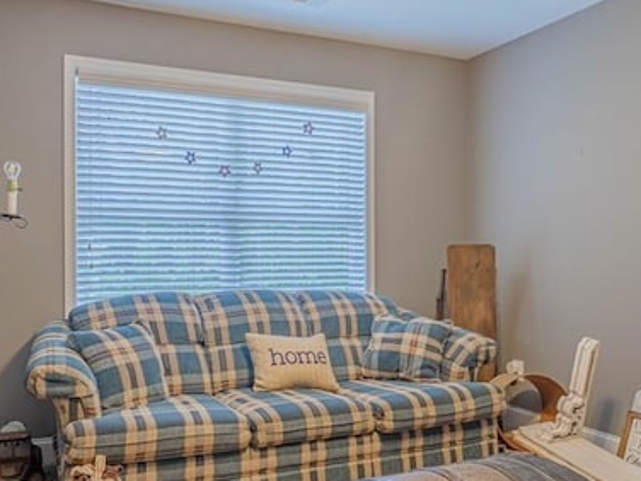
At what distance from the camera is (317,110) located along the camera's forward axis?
4140 millimetres

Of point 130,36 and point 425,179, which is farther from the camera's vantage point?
point 425,179

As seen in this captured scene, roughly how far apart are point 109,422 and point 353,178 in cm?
244

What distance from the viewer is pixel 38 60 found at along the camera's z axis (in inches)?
128

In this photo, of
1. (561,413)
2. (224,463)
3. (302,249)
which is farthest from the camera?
(302,249)

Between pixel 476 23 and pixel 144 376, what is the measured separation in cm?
287

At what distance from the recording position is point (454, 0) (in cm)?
355

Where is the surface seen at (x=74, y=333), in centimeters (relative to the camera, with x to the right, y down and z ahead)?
(-123, 46, 299)

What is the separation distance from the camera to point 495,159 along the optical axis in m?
4.43

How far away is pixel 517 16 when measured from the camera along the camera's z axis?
150 inches

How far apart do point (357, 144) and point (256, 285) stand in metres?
1.20

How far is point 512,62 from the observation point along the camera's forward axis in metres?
4.28

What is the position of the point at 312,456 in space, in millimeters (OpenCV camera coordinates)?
(-41, 958, 2797)

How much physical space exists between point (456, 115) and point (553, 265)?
1326 mm

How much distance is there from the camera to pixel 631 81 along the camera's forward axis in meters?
3.51

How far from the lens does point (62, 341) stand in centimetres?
279

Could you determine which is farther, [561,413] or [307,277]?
[307,277]

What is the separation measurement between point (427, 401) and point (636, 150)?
177 centimetres

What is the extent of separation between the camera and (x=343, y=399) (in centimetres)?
292

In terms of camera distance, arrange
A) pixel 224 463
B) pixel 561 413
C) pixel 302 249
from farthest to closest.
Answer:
pixel 302 249 > pixel 561 413 > pixel 224 463

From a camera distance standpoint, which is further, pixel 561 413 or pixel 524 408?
pixel 524 408

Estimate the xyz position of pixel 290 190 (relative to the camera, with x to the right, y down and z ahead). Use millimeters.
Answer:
(-203, -332, 4072)

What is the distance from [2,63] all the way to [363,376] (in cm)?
262
